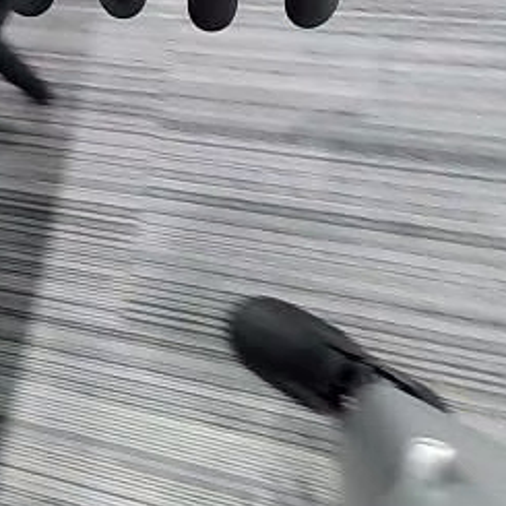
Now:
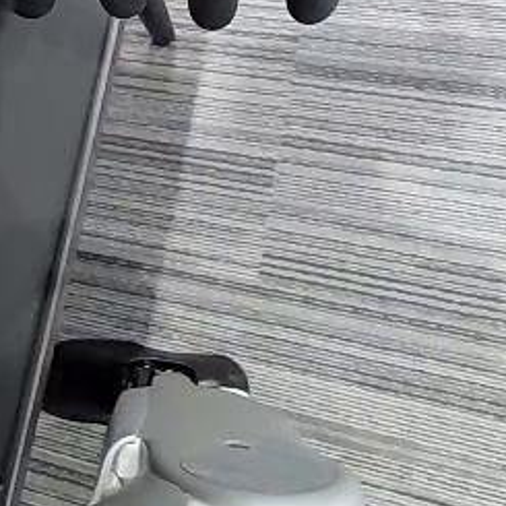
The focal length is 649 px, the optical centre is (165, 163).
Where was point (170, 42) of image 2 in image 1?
[43, 99]
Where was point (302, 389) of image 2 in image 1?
[159, 431]
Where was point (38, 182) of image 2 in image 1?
out of view
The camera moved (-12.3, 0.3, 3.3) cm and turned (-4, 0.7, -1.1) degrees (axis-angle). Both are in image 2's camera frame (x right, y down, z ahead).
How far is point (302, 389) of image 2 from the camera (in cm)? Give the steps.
In image 1: (159, 431)
Lens distortion: small
With the camera's turn undone = (159, 431) rotated by (4, -0.7, 1.1) degrees = (147, 379)
Shift in x = 147 - 302 = -155 px
Pixels from centre = 147 - 165 = -18 px
Depth = (focal length × move right - pixels from centre × move ahead) / shift = (649 × (-12.3) - (-18) × 3.3) / (-155) = (-7982.7 - (-59.4)) / (-155) = -7923.3 / (-155) = 51.1 cm
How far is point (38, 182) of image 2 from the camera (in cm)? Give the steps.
In image 1: out of view, so can't triangulate
Estimated depth ≈ 31.1 cm
